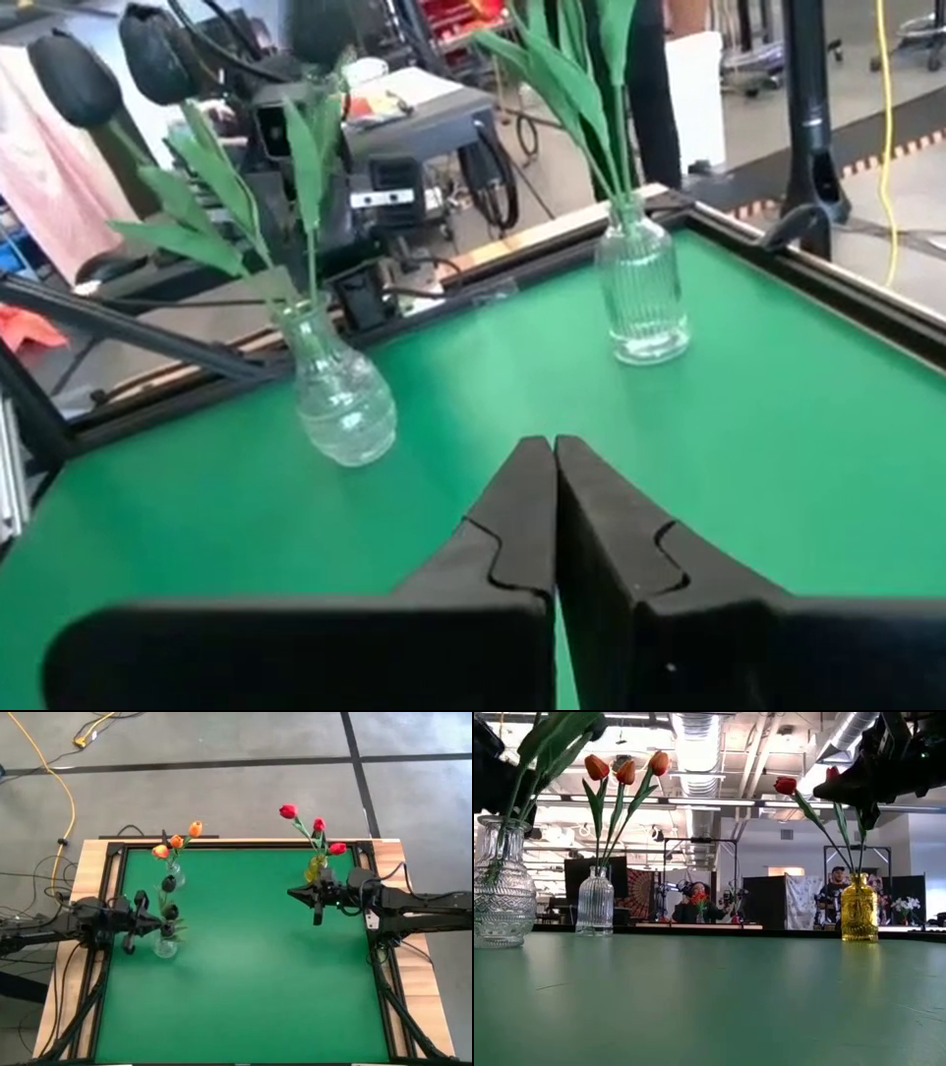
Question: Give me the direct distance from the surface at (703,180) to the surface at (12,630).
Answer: about 3.303 meters

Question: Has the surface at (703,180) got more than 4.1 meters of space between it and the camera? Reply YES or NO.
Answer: NO

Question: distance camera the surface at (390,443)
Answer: about 0.527 meters

